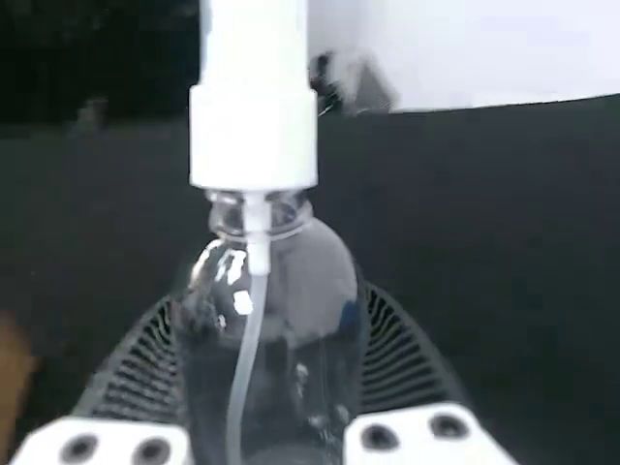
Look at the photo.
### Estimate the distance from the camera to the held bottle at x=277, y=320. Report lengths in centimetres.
9.5 cm.

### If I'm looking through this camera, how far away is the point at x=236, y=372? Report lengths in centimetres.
9.6 cm.

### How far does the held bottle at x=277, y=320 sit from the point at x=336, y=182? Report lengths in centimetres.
19.5 cm.

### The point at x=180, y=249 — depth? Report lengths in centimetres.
25.6 cm.

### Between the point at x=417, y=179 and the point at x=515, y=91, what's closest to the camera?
The point at x=417, y=179.

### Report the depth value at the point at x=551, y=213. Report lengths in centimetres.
28.2 cm.

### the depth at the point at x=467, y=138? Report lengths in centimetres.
32.2 cm.

